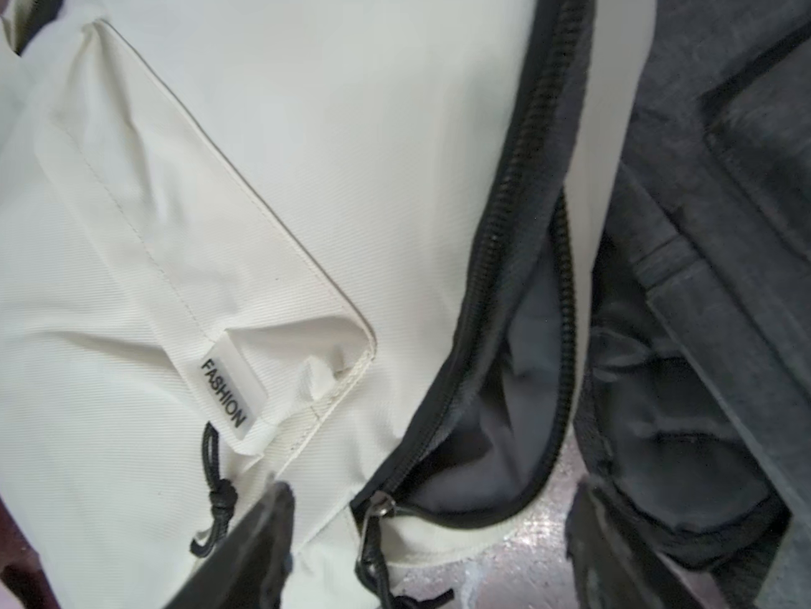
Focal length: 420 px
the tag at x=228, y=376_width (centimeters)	1.9
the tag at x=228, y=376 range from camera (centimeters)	16.1
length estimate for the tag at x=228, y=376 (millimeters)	31
